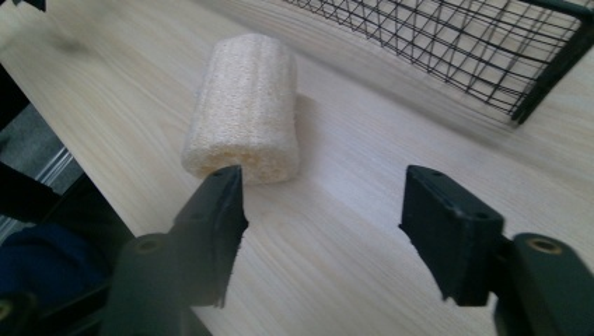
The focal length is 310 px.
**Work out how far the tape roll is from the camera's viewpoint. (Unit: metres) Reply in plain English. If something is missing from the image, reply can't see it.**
can't see it

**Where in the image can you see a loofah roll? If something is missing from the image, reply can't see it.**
(245, 105)

